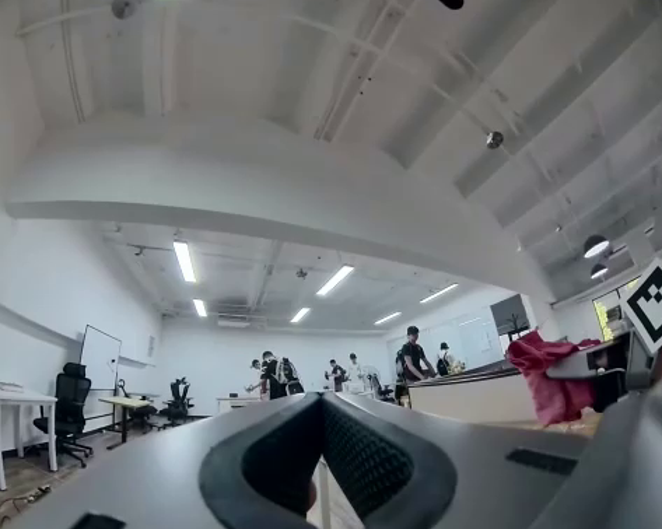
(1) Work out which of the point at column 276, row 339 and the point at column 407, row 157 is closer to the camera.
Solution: The point at column 407, row 157 is closer to the camera.
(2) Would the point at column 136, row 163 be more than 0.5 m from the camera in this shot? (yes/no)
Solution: Yes
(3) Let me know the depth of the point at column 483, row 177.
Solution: That's 2.98 m.
